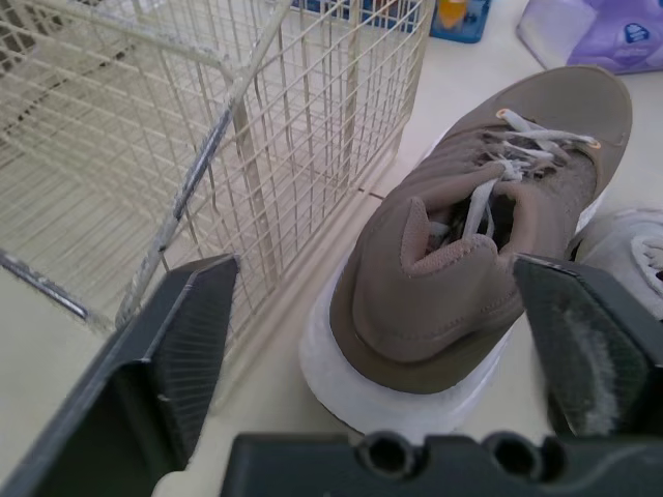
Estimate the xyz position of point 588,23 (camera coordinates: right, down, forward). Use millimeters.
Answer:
(209, -183, 328)

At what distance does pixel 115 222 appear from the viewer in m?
0.26

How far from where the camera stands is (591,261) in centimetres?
20.7

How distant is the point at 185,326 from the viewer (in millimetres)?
71

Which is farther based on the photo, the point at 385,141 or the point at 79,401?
the point at 385,141

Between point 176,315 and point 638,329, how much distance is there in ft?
0.25

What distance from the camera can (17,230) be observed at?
0.25 m

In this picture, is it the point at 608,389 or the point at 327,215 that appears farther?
the point at 327,215

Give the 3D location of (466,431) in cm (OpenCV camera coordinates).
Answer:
(5.6, 7.7, 16.9)

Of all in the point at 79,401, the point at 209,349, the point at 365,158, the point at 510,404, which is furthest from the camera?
the point at 365,158

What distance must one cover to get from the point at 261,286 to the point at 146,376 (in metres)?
0.16

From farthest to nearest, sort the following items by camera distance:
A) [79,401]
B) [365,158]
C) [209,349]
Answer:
[365,158], [209,349], [79,401]

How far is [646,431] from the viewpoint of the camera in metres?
0.06

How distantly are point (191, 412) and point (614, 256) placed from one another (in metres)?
0.21

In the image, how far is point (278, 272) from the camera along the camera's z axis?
0.23m

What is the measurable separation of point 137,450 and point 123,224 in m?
0.22

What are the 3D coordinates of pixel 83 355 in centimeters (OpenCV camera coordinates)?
(-12.7, 5.5, 20.4)

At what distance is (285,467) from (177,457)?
3.1 centimetres

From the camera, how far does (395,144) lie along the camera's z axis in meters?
0.28

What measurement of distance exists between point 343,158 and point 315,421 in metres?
0.15

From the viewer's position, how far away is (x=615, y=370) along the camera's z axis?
0.215ft

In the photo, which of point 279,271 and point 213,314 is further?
point 279,271

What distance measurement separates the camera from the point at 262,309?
220 mm
